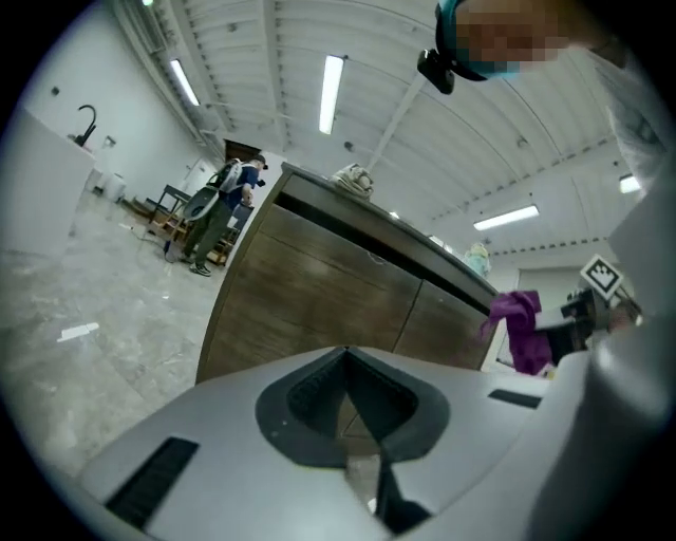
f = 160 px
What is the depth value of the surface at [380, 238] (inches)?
13.0 inches or so.
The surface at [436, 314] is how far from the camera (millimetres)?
Looks like 361 millimetres.
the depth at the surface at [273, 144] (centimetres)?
That's 286.6 centimetres.
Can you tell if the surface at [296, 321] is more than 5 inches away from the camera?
Yep.
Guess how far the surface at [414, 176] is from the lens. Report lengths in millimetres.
It's roughly 2492 millimetres from the lens.
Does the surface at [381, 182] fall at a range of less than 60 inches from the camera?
Nope.
